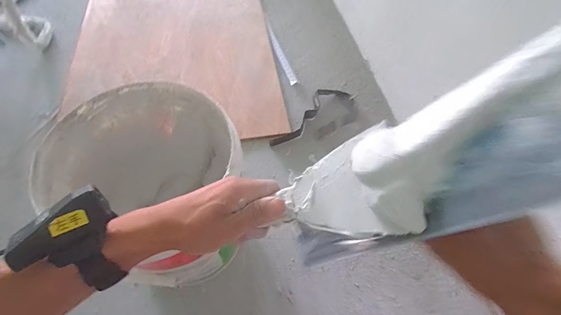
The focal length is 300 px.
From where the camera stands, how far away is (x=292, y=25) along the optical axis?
1.229 metres

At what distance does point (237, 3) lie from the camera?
127.8cm

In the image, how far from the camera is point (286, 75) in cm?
105.6

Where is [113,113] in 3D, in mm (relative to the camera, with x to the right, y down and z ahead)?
(-307, -80, 557)

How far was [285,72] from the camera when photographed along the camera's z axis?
3.506ft

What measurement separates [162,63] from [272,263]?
792 millimetres

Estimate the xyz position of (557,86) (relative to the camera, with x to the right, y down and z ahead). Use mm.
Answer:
(161, -41, 177)

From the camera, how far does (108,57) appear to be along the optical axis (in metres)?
1.126

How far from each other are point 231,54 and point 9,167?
2.576 feet

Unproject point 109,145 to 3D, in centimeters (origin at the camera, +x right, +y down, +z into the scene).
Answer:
(-33.4, -2.3, 59.4)

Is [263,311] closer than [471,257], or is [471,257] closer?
[471,257]

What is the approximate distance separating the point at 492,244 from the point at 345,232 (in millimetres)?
109

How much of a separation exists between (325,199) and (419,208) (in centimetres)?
7.8

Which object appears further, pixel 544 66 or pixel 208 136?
pixel 208 136

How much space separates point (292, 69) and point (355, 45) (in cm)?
27.6

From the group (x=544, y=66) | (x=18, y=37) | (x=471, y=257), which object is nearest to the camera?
(x=544, y=66)

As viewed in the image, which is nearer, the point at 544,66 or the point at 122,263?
the point at 544,66

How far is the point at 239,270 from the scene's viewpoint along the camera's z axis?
0.727 m

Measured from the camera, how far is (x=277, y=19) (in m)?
1.246

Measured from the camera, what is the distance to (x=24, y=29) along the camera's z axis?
1075mm

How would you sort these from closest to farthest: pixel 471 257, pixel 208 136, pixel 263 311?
pixel 471 257 < pixel 208 136 < pixel 263 311

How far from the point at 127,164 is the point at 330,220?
0.523 m

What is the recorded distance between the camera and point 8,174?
0.938 m
